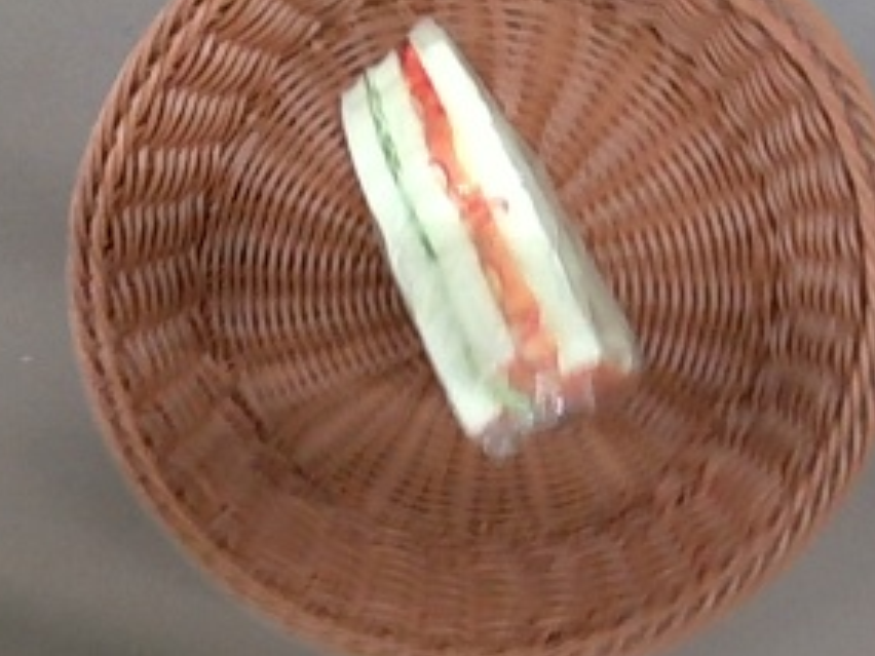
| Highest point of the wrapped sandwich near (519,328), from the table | 134 mm |
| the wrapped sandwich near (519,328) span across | 55 mm |
